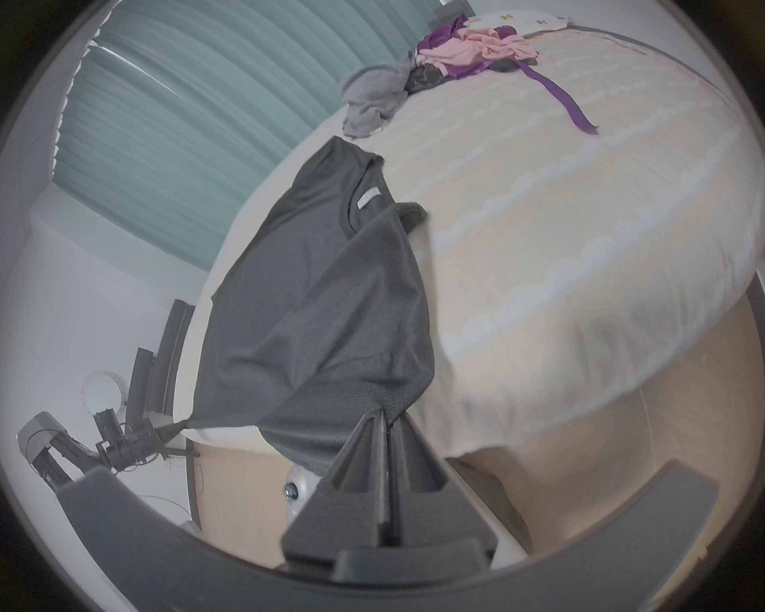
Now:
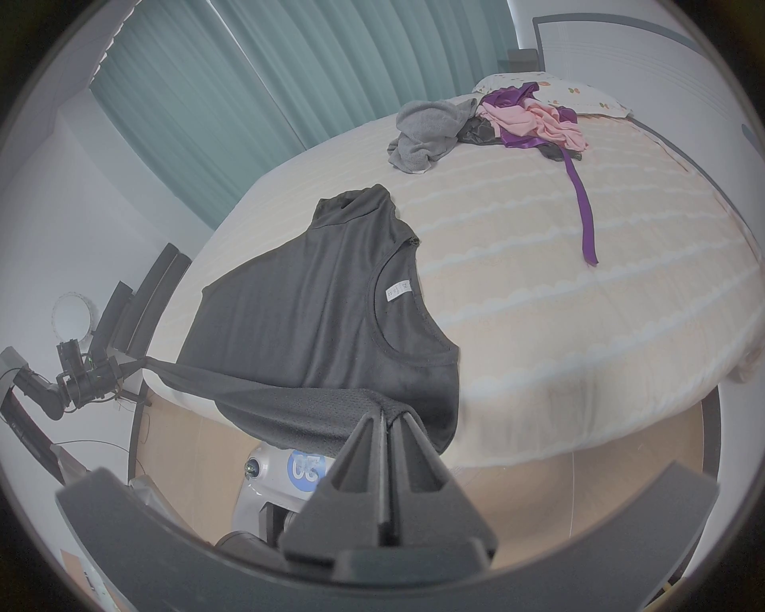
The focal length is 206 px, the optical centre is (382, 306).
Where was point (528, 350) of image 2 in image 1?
[565, 237]
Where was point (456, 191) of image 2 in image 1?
[417, 127]
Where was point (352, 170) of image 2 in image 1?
hidden
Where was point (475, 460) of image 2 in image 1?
[545, 422]
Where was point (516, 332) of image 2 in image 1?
[540, 221]
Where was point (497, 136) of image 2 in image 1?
[446, 74]
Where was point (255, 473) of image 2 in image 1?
[295, 497]
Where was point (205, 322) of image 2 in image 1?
[208, 352]
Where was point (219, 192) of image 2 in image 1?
[208, 237]
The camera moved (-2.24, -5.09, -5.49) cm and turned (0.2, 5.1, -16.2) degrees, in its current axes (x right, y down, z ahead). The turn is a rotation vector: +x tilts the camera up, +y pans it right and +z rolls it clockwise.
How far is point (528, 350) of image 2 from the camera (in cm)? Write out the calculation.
Same point in image 1: (565, 237)
Lens distortion: too large to triangulate
Estimated depth ≈ 16.2 cm
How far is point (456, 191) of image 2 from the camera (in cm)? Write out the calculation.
Same point in image 1: (417, 127)
Lens distortion: too large to triangulate
Estimated depth ≈ 31.6 cm
